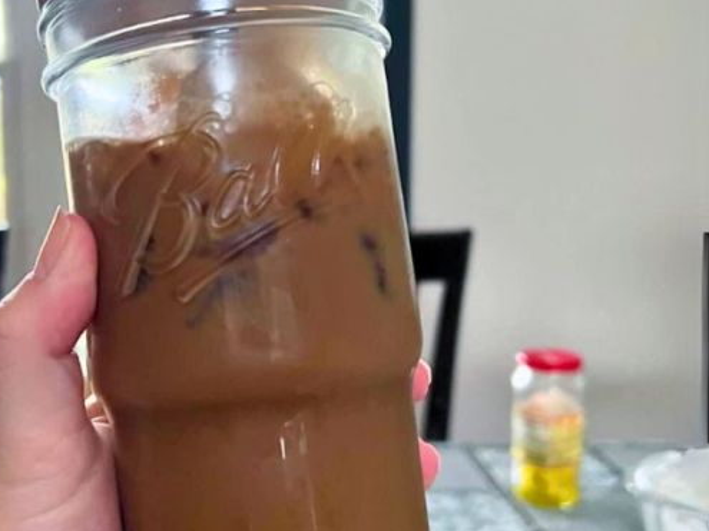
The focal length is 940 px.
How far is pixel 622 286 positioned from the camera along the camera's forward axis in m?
0.77

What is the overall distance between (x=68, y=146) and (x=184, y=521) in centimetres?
14

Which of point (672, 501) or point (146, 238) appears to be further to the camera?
point (672, 501)

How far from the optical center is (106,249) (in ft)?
1.03

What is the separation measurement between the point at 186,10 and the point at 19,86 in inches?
16.8

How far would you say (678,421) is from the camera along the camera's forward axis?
79 cm

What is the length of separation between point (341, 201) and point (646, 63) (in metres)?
0.52

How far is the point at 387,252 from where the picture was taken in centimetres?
32

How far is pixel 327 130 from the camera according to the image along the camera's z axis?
0.31 m

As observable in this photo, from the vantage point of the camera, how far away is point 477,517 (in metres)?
0.83

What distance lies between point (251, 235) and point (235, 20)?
71 mm

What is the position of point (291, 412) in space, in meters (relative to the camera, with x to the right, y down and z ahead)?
(-0.02, 0.05, 0.30)

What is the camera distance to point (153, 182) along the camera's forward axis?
0.99 feet

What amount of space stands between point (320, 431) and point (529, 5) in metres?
0.53

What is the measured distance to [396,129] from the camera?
750 millimetres

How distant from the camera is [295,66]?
31 centimetres

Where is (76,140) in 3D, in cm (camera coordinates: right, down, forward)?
(-10, -5, 33)

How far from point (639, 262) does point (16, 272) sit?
0.49 metres

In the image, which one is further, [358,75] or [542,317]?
[542,317]

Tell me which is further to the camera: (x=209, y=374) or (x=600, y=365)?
(x=600, y=365)

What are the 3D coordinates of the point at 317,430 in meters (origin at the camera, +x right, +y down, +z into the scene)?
(-0.01, 0.05, 0.31)
